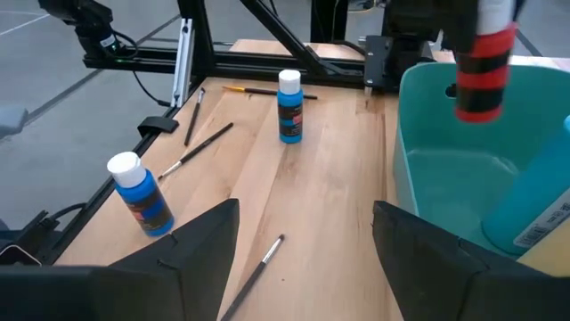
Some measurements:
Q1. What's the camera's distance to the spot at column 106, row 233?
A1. Depth: 32.0 cm.

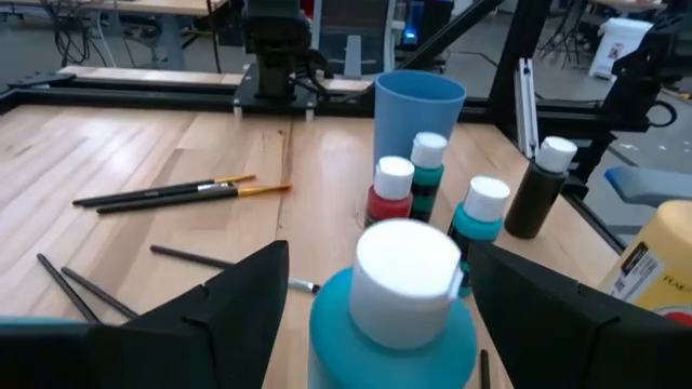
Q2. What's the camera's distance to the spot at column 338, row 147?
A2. Depth: 47.2 cm.

